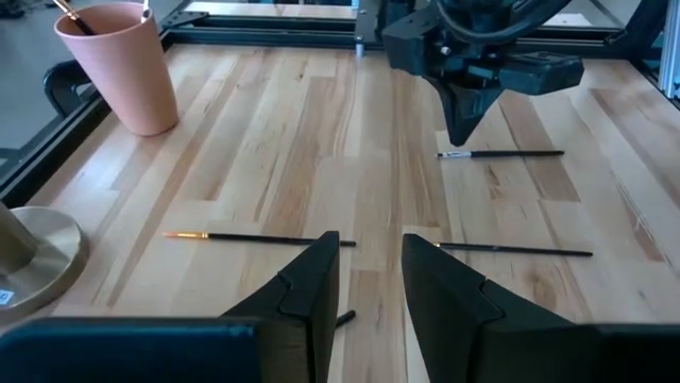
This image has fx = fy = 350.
How far do the fingertips need to slide left or right to match up with the brush seen at (499, 154) in centimetres? right 16.3 cm
Along the line the hand is pointing, how far ahead of the fingertips does the brush seen at (499, 154) lie in centimetres? 27.4 cm
